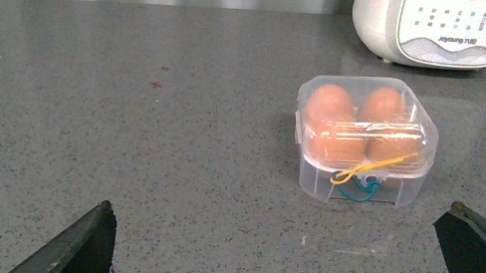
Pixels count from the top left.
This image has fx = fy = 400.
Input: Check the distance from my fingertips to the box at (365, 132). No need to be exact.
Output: Distance from the fingertips to the box: 208 mm.
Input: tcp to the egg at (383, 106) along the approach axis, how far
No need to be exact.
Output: Moving straight along its axis, the tool tip reaches the level of the egg at (383, 106) after 218 mm.
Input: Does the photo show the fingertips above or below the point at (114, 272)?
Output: The fingertips appear above the point at (114, 272) in the photo.
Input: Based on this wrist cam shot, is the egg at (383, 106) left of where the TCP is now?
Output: no
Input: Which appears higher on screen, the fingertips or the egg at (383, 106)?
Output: In the photo, the egg at (383, 106) appears higher than the fingertips.
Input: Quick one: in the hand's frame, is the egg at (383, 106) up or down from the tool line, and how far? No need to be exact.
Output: The up/down move of the end effector in its own frame that lines it up with the egg at (383, 106) is 76 mm down.
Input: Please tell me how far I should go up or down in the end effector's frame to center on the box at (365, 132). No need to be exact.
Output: The up/down offset of the box at (365, 132) from the tool axis, in gripper coordinates, is 76 mm down.
